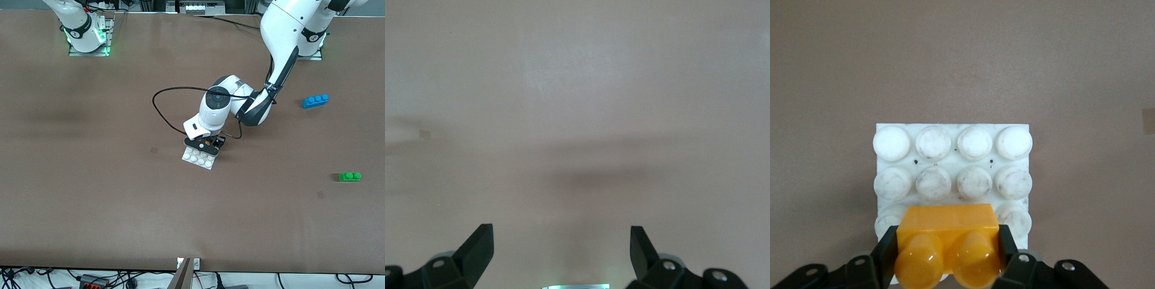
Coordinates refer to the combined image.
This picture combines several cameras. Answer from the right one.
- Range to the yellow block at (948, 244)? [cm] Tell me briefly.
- Estimated at 14 centimetres.
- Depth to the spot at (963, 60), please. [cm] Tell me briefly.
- It's 20 centimetres away.
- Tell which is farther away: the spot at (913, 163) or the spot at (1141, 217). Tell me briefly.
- The farther one is the spot at (1141, 217).
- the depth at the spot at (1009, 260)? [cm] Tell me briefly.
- It's about 12 centimetres away.
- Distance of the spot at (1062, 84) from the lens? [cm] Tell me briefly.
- The camera is 21 centimetres from the spot at (1062, 84).
